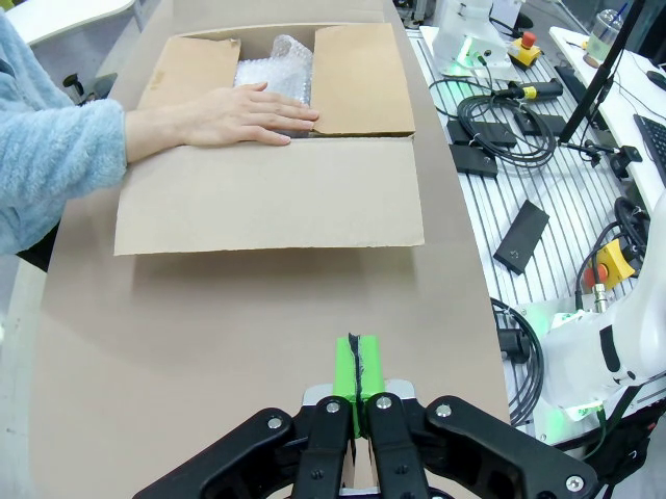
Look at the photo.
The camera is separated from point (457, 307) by 17 inches.
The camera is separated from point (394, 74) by 18 inches.
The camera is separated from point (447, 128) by 29 inches.
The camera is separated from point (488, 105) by 31 inches.
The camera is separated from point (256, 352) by 16 inches.
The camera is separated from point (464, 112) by 30 inches.
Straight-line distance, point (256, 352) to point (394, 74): 15 inches.
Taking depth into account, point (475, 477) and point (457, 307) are 14 inches apart.
